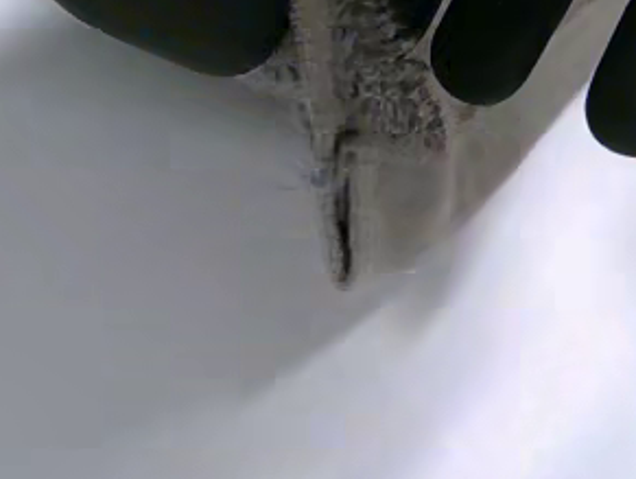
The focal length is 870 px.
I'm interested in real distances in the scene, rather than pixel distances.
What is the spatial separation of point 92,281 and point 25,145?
0.028 meters

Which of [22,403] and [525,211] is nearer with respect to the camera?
[22,403]

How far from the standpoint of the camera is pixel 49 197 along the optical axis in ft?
0.514

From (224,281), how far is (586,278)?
97 mm

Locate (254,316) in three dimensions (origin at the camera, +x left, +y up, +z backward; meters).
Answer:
(0.012, -0.014, -0.167)

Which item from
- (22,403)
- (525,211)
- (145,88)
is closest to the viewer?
(22,403)

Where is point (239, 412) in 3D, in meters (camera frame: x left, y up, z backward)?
(0.014, -0.030, -0.159)

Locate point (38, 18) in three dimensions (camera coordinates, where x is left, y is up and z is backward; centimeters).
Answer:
(5.5, 4.3, -16.8)

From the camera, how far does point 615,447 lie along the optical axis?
7.80 inches

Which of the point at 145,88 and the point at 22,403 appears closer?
the point at 22,403

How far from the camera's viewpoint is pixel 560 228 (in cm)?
21.6

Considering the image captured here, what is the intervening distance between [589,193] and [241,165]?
0.100m

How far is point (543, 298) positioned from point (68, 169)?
0.111 m

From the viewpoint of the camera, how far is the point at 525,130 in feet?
0.731

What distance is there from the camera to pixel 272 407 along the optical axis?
0.163m

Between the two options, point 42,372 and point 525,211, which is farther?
point 525,211

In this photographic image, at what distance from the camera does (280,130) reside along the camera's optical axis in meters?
0.186

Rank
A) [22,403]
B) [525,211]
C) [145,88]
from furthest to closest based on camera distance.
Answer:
[525,211] > [145,88] > [22,403]

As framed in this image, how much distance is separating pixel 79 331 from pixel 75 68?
0.052m

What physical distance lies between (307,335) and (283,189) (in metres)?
0.031

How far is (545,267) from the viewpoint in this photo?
208 mm

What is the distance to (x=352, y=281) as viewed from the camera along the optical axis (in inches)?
6.82

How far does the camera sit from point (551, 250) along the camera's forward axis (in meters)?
0.212
